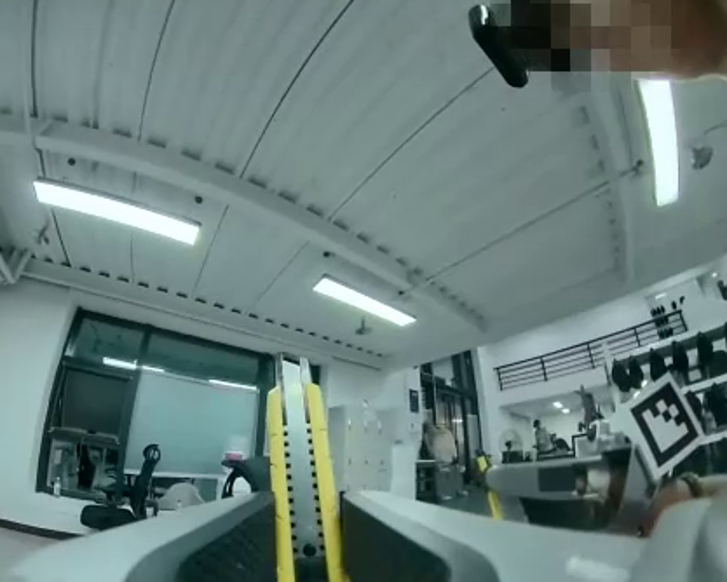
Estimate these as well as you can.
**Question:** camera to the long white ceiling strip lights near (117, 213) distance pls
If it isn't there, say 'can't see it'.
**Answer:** ~1.23 meters

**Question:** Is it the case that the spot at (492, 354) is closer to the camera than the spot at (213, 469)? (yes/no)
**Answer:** no

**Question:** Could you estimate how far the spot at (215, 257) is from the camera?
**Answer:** ~2.24 meters

